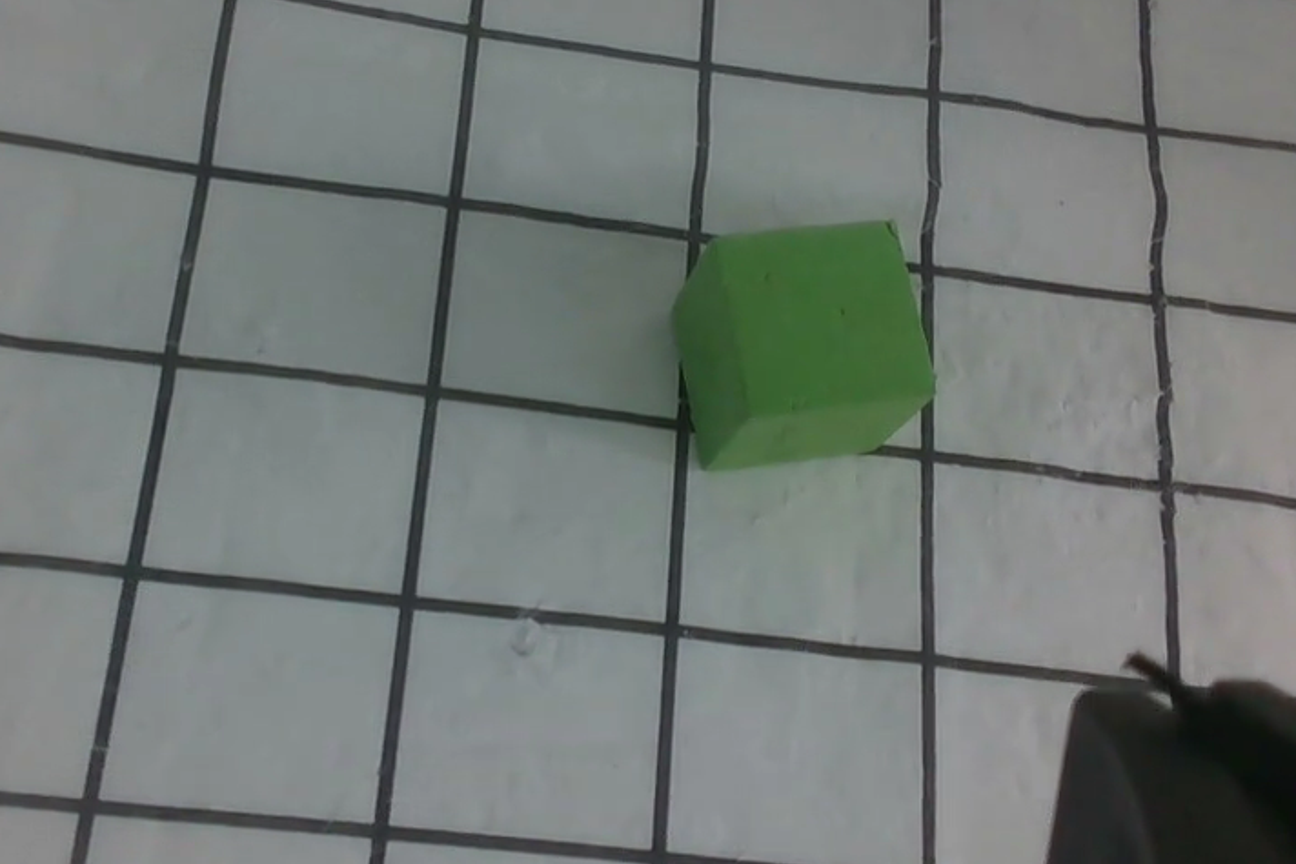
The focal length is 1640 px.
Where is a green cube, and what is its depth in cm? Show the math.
Pixel: (803, 342)
Opposite edges: (679, 359), (923, 328)
Size in the image = √((923 - 679)² + (359 - 328)²) = 246 px
Actual size ≈ 4.5 cm
Depth = focal length · actual size / size in the image = 1640 · 4.5 / 246 = 30.0 cm
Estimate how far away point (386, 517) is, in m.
0.30
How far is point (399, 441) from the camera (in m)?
0.30
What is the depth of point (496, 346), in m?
0.31
